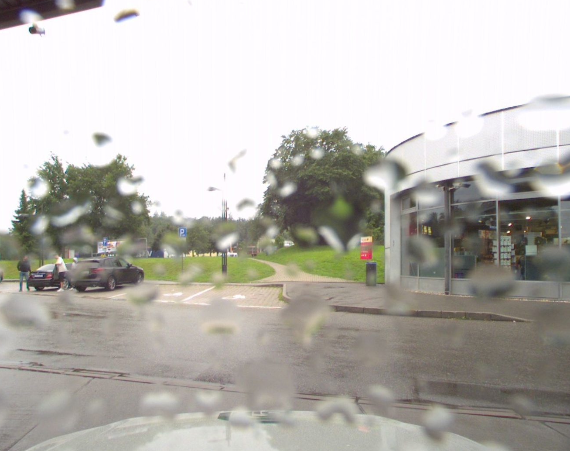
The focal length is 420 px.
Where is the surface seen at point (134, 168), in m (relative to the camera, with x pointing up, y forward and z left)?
(7.33, 54.44, 19.96)

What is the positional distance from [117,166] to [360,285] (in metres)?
43.9

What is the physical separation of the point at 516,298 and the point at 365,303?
183 inches

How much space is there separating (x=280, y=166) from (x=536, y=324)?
34627mm

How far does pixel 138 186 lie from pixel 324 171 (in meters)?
32.6

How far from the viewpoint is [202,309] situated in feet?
38.9

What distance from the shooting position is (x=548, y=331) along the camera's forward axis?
8.45 meters

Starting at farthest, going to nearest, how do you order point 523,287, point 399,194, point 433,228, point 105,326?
1. point 433,228
2. point 399,194
3. point 523,287
4. point 105,326

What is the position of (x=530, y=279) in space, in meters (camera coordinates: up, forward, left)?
(-1.58, 12.98, -7.07)

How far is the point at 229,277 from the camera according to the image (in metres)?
24.2

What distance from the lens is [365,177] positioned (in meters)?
45.7

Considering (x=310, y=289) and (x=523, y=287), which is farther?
(x=310, y=289)

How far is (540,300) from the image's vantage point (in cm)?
1216

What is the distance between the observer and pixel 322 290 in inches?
602

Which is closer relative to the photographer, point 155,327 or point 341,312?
point 155,327

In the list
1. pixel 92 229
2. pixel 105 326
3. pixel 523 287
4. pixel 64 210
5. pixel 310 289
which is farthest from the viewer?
pixel 92 229

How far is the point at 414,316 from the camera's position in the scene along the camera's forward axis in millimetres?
10207

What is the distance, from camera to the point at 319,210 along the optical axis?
50977 mm

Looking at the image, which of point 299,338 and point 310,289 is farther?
point 310,289

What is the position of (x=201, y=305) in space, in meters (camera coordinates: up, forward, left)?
(-2.49, 13.01, 2.67)

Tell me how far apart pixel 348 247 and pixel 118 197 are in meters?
29.9

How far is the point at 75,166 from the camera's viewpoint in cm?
4781

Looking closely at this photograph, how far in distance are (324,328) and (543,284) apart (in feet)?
24.6
